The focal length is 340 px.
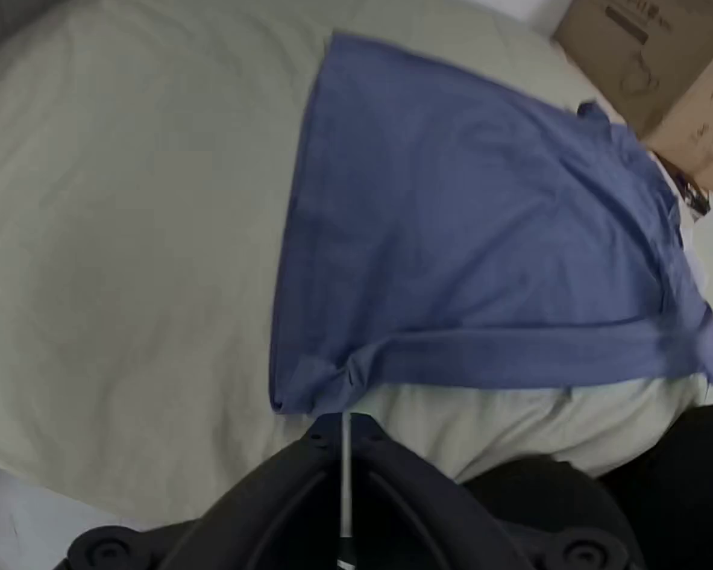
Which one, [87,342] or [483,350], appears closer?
[87,342]

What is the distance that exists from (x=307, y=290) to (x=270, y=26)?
1.398 feet

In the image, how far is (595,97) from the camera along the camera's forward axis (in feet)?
1.996

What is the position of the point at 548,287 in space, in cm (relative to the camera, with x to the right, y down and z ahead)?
(17.4, 0.3, 28.1)

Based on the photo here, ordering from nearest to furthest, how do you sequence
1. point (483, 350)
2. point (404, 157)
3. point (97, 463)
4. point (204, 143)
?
point (97, 463), point (483, 350), point (204, 143), point (404, 157)

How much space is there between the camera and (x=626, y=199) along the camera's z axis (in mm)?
380

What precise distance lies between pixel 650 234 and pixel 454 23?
56.6 cm

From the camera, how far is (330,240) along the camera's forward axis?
251 millimetres

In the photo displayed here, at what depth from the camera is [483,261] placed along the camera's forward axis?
0.273 m

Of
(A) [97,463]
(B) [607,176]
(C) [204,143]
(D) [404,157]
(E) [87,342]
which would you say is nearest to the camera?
(A) [97,463]

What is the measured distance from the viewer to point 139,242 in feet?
0.724

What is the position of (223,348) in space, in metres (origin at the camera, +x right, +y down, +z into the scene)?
(-0.084, 0.041, 0.206)

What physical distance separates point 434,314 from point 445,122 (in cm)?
24.5

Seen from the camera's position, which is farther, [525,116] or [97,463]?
[525,116]

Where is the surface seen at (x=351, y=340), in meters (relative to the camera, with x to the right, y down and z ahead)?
(-0.004, 0.037, 0.225)

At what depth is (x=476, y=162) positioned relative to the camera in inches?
13.32

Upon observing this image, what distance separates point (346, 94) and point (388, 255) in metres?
0.212

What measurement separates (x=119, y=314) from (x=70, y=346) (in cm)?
4.4

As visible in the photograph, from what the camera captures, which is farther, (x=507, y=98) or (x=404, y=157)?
(x=507, y=98)

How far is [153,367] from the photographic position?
188 millimetres

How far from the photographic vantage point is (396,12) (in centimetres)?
52.8

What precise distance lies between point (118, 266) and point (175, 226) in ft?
0.175

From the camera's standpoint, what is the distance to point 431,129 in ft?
1.136
